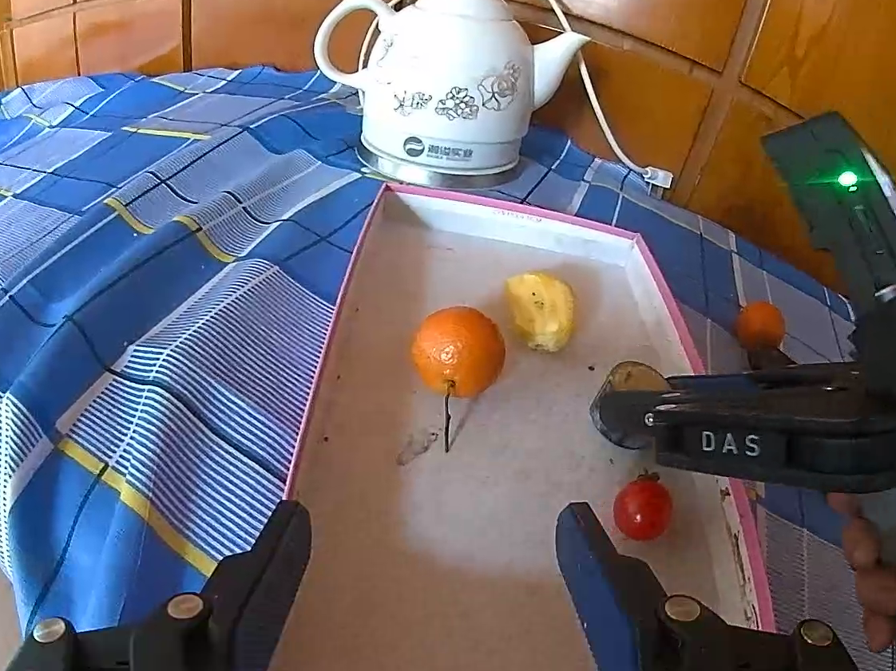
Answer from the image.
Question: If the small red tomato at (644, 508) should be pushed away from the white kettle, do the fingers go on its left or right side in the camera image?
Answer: left

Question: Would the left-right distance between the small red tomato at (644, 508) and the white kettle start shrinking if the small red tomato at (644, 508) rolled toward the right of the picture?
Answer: no

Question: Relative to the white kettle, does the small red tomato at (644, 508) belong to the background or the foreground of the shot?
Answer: the foreground

